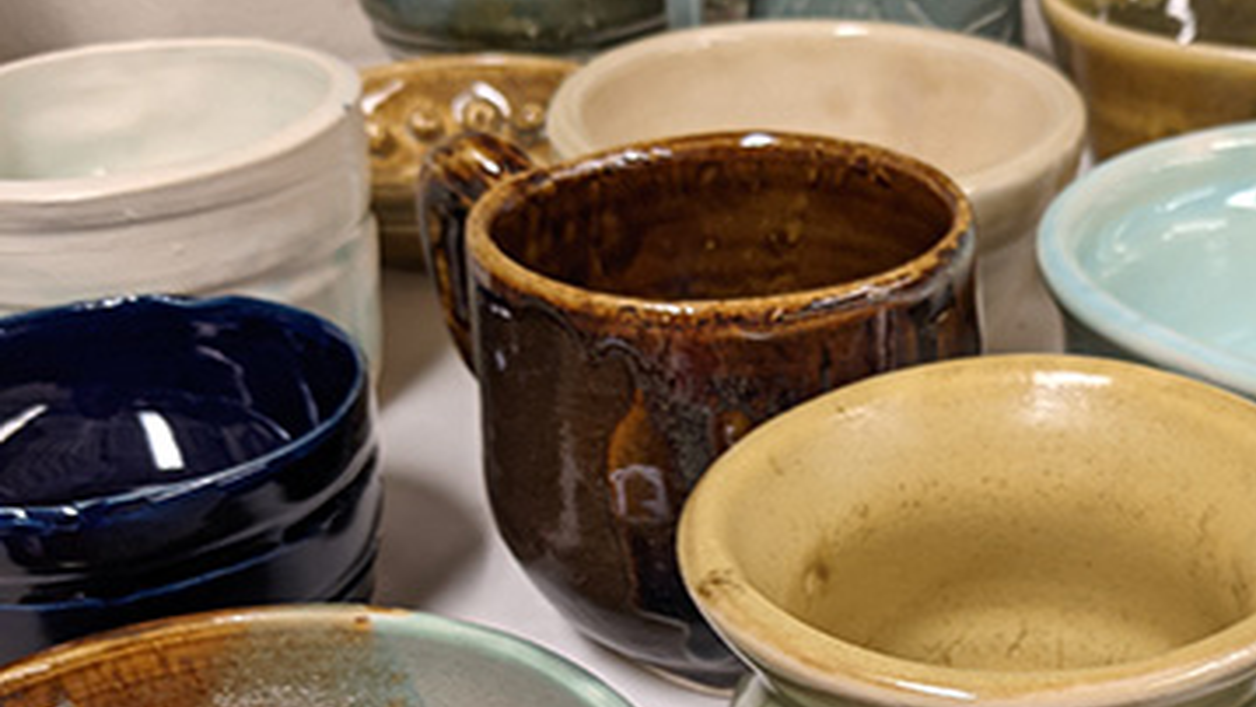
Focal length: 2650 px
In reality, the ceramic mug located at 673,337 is 10 cm wide.
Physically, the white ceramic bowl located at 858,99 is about 13 cm in length.
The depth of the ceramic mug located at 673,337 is 49 cm.
